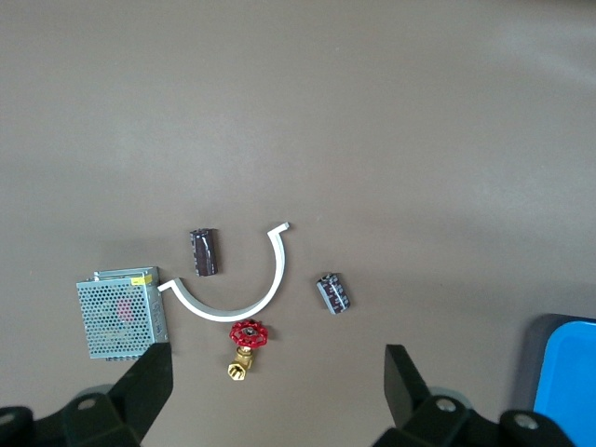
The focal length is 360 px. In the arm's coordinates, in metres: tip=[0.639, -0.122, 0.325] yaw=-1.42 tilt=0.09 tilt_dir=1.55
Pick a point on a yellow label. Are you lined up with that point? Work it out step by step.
Yellow label: pixel (142, 280)
Going straight down, the gripper lands at: (314, 255)
Gap right in the image ~ -0.228 m
Gap up in the image ~ -0.027 m
Image right, in the arm's axes = (cos(yaw), sin(yaw)) = (cos(-1.42), sin(-1.42)) = (0.150, -0.989)
Image up, in the arm's axes = (-sin(yaw), cos(yaw)) = (0.989, 0.150)
Move = gap right * image right + gap up * image up = -0.228 * (0.150, -0.989) + (-0.027) * (0.989, 0.150) = (-0.061, 0.221) m
New position = tip + move = (0.639, -0.122) + (-0.061, 0.221) = (0.578, 0.099) m
Distance to move = sqrt((-0.061)**2 + 0.221**2) = 0.229 m
Lined up (within 0.02 m)? 0.229 >= 0.02, so no
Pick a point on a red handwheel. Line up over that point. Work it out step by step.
Red handwheel: pixel (247, 343)
Going straight down, the gripper lands at: (314, 255)
Gap right in the image ~ -0.087 m
Gap up in the image ~ -0.108 m
Image right, in the arm's axes = (cos(yaw), sin(yaw)) = (cos(-1.42), sin(-1.42)) = (0.150, -0.989)
Image up, in the arm's axes = (-sin(yaw), cos(yaw)) = (0.989, 0.150)
Move = gap right * image right + gap up * image up = -0.087 * (0.150, -0.989) + (-0.108) * (0.989, 0.150) = (-0.120, 0.070) m
New position = tip + move = (0.639, -0.122) + (-0.120, 0.070) = (0.519, -0.052) m
Distance to move = sqrt((-0.120)**2 + 0.070**2) = 0.139 m
Lined up before moving (within 0.02 m)? 0.139 >= 0.02, so no
